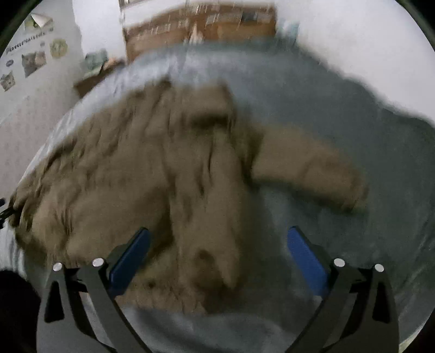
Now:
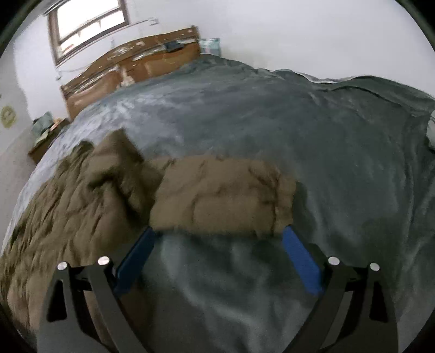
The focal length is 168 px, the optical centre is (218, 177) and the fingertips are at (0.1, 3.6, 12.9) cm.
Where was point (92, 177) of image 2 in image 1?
[200, 113]
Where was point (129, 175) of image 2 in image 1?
[234, 124]
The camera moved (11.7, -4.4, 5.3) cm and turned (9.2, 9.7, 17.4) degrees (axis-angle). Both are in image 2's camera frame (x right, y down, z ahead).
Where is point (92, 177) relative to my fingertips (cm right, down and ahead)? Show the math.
In image 1: (200, 113)
Lens distortion: too large to triangulate
Estimated depth ≈ 23.6 cm
Right of the camera ≈ -22.4 cm
Down from the camera ≈ 0.0 cm
From the fingertips = (right, down, depth) − fingertips = (-22.4, 0.0, 23.6) − (0.1, 3.6, 12.9) = (-22.5, -3.6, 10.7) cm
Would the fingertips close on that exact spot? no
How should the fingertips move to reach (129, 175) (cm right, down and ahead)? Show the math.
In image 1: (234, 124)
Lens distortion: too large to triangulate
Estimated depth ≈ 25.1 cm
Right of the camera ≈ -14.8 cm
Down from the camera ≈ -0.3 cm
From the fingertips = (right, down, depth) − fingertips = (-14.8, -0.3, 25.1) − (0.1, 3.6, 12.9) = (-14.9, -3.9, 12.2) cm
Would the fingertips close on that exact spot? no
